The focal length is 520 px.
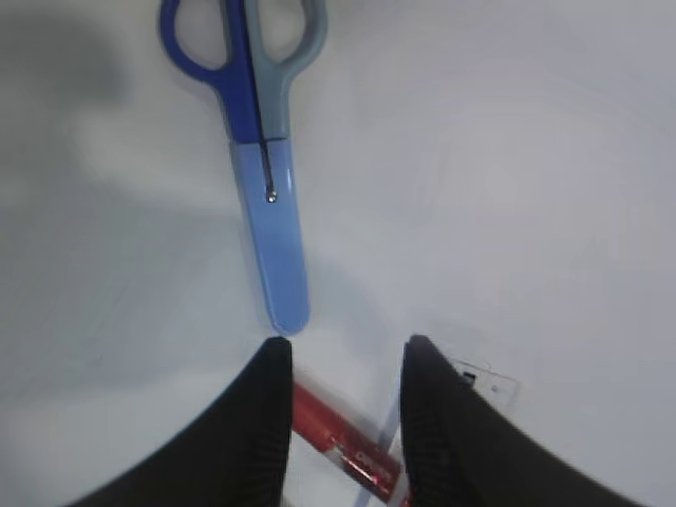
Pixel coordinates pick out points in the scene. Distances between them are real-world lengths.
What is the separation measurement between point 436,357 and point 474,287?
93 millimetres

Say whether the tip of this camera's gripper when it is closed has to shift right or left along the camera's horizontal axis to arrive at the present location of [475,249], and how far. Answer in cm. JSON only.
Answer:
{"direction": "right", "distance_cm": 4.8}

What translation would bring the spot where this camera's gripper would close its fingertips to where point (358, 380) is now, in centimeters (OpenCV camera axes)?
(0.5, 2.3, 7.5)

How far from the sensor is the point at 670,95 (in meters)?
0.185

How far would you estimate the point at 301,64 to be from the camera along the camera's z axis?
0.172 meters

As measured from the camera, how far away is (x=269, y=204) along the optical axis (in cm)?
17.7

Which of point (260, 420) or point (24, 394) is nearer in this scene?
point (260, 420)

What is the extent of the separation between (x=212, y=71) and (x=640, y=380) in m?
0.196

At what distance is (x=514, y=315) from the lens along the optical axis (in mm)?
196

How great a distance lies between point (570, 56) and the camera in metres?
0.179

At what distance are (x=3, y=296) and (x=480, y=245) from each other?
16.7 cm

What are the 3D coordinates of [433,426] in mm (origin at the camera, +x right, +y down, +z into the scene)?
(16, 32, 88)

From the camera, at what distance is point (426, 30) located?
174mm

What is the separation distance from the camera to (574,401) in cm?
20.5

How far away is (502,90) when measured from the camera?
0.590 ft

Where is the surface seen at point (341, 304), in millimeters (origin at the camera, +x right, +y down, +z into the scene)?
(1, 25, 190)

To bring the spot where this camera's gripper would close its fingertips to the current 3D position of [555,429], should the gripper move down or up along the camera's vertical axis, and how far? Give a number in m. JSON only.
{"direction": "down", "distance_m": 0.044}

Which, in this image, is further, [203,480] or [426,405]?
[426,405]

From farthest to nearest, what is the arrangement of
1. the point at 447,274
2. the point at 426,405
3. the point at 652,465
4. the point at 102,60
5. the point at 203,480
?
the point at 652,465, the point at 447,274, the point at 102,60, the point at 426,405, the point at 203,480

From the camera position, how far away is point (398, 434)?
199mm

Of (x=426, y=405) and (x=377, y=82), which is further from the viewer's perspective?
(x=377, y=82)

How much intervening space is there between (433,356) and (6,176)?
151 mm

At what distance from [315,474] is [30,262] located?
0.423 feet

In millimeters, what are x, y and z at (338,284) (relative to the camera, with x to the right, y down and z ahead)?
(0, 18, 188)

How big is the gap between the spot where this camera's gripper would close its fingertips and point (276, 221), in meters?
0.073

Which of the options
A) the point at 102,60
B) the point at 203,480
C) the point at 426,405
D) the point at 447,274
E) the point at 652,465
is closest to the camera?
the point at 203,480

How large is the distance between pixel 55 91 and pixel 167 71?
3.6 centimetres
